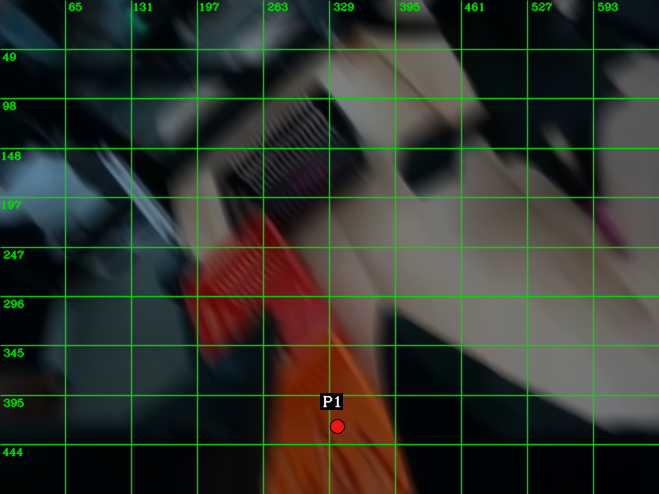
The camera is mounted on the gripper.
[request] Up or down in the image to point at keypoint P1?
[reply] Down
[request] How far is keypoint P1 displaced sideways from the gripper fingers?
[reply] 26 mm to the right
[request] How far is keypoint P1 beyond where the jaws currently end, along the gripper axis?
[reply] 180 mm
